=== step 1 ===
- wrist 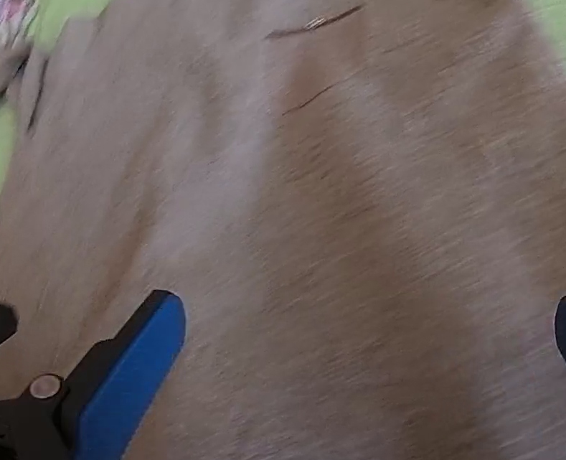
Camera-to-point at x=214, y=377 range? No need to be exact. About 17 cm
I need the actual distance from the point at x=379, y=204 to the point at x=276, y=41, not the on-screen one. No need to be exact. About 17 cm
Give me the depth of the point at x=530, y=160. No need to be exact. About 16 cm
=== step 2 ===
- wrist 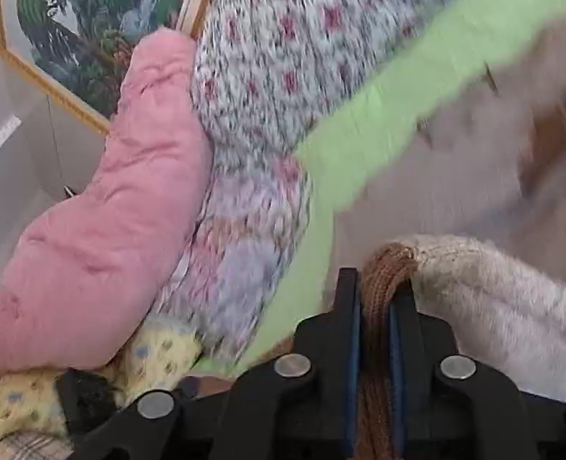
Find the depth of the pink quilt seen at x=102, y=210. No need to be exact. About 96 cm
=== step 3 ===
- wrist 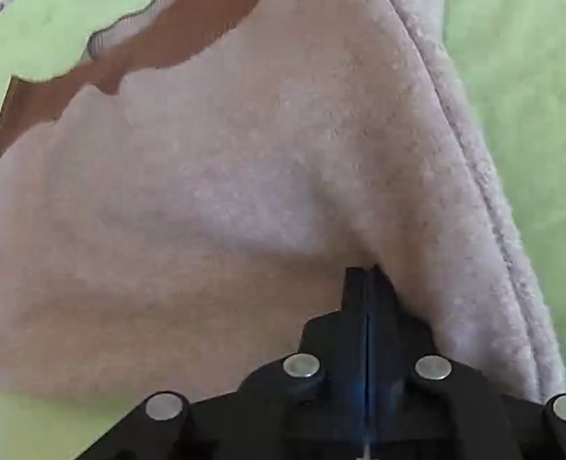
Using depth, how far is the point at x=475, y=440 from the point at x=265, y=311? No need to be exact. About 9 cm
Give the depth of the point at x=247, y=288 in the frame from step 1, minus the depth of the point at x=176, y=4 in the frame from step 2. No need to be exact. -86 cm
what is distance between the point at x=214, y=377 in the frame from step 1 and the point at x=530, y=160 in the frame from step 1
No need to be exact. About 15 cm
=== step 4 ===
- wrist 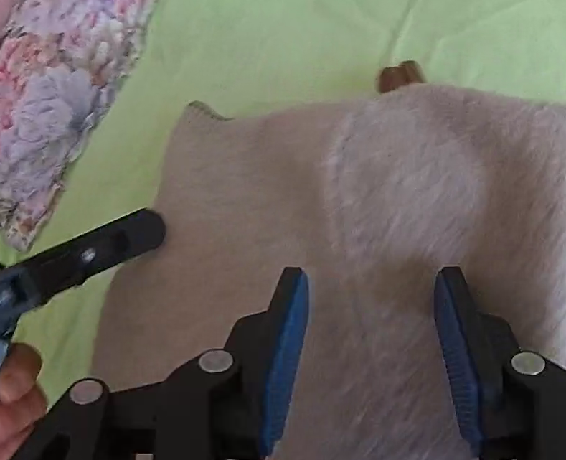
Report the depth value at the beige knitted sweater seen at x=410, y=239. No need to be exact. About 13 cm
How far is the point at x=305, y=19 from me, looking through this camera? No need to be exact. About 32 cm
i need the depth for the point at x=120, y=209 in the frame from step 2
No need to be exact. About 94 cm
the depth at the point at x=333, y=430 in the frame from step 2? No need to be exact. About 7 cm
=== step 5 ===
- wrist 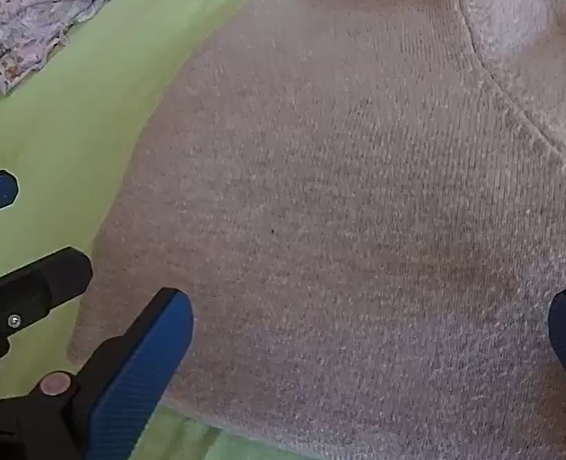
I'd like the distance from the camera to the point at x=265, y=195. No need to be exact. About 17 cm
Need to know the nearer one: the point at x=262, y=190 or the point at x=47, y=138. The point at x=262, y=190
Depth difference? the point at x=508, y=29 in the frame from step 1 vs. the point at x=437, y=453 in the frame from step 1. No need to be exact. About 7 cm
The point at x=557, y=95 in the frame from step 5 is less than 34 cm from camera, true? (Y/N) Y
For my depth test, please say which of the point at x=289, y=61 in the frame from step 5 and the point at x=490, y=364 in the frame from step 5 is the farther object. The point at x=289, y=61 in the frame from step 5
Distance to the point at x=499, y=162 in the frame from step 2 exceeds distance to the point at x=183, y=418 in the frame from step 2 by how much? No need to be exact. About 28 cm
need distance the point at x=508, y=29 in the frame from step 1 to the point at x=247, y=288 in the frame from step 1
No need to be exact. About 19 cm
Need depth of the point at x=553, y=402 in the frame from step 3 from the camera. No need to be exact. About 7 cm
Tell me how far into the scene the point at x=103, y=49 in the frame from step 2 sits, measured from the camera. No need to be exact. About 135 cm
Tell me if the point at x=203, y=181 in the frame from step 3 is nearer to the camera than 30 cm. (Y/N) Y
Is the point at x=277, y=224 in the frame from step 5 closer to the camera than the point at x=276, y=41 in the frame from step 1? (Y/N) Y
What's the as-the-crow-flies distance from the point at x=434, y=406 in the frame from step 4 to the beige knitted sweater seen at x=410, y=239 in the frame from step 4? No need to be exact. About 5 cm
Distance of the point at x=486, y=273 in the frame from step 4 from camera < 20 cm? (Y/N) Y
